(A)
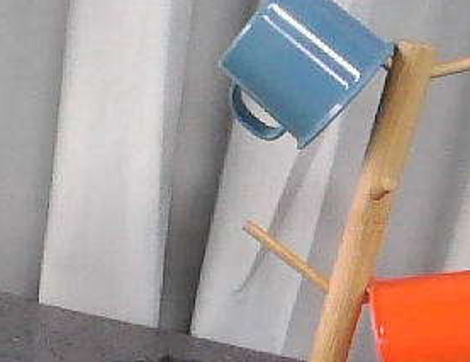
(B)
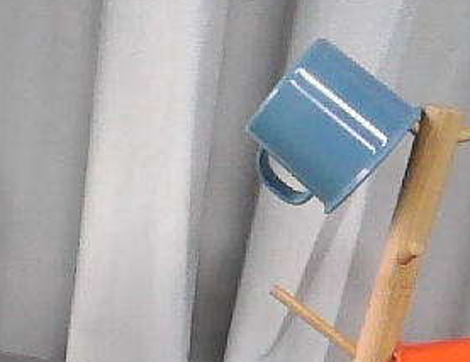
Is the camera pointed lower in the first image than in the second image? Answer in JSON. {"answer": "yes"}
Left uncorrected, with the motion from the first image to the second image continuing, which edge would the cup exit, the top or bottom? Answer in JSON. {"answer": "bottom"}
